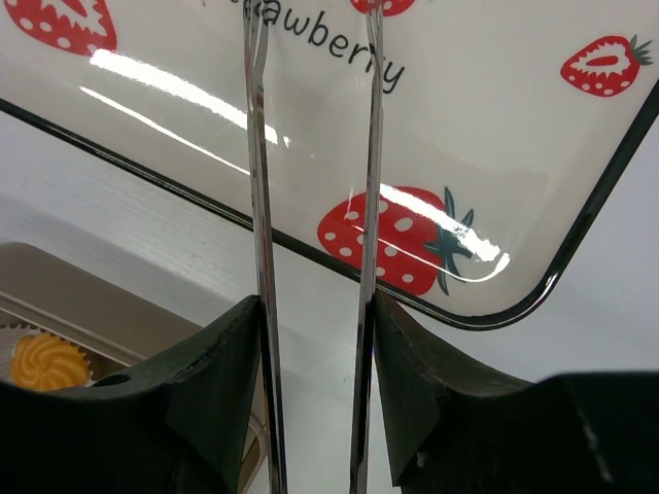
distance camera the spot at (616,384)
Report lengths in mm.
33
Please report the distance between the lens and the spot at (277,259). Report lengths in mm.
228
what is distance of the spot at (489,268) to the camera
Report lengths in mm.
228
